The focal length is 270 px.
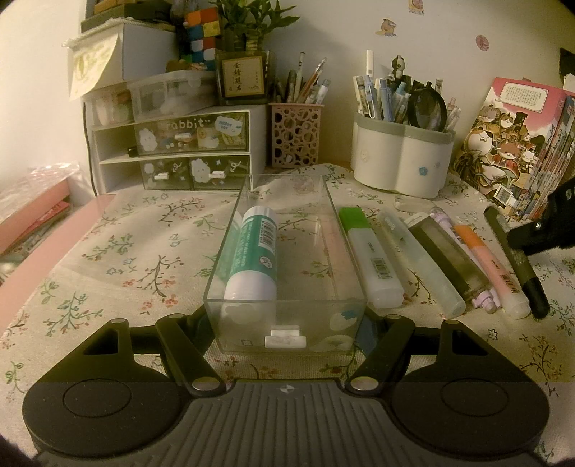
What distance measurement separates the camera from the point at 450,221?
0.23 metres

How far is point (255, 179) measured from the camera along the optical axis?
0.998 feet

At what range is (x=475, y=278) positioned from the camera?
0.16 metres

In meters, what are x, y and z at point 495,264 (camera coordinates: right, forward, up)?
(0.177, 0.177, -0.018)

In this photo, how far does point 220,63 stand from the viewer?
0.29 m

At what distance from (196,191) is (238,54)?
0.20m

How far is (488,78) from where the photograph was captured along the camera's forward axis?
12.14 inches

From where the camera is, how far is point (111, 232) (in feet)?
0.75

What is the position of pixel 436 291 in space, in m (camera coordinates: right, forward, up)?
(0.107, 0.170, -0.034)

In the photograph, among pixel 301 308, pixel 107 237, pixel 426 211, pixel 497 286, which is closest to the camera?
pixel 301 308

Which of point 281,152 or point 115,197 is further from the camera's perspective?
point 281,152

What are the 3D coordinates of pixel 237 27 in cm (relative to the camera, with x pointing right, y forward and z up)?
(-6.7, 27.2, 29.4)

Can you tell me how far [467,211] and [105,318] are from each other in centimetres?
39.6

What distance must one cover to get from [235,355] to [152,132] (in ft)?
0.88

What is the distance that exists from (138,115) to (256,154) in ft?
0.50

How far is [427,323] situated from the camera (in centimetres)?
15.2

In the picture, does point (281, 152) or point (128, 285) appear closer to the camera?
point (128, 285)

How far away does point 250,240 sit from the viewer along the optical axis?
0.17 meters

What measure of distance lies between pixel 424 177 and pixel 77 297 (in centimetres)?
37.0

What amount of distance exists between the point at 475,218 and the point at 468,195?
0.197 ft

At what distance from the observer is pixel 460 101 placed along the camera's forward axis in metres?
0.35

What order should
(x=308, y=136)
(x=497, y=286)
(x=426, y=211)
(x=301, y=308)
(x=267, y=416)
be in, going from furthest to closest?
(x=308, y=136)
(x=426, y=211)
(x=497, y=286)
(x=301, y=308)
(x=267, y=416)

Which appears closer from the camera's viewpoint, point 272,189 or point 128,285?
point 128,285
